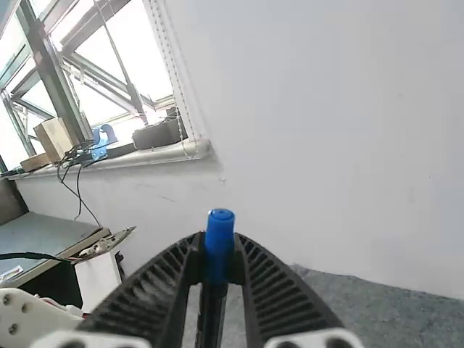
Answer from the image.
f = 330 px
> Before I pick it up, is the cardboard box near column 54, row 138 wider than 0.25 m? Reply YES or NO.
NO
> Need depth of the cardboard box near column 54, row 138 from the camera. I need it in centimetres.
about 141.8 cm
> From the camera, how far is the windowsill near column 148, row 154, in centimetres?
about 87.5 cm
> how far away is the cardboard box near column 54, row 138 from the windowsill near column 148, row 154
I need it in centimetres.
about 78.5 cm
